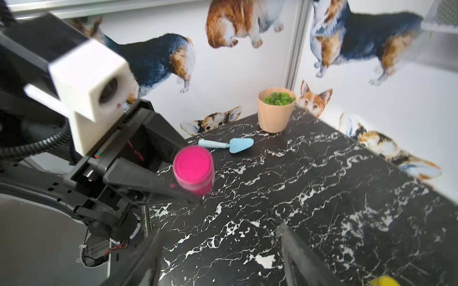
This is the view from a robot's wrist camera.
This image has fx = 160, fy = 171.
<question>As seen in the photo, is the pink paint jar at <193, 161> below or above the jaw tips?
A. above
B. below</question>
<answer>A</answer>
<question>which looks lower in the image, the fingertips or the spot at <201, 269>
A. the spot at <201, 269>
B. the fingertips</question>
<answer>A</answer>
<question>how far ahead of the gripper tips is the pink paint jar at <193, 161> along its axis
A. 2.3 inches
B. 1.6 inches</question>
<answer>B</answer>
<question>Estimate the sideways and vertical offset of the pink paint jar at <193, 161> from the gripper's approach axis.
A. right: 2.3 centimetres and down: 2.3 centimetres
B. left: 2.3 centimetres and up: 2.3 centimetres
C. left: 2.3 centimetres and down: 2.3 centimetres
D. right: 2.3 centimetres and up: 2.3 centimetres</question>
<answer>B</answer>
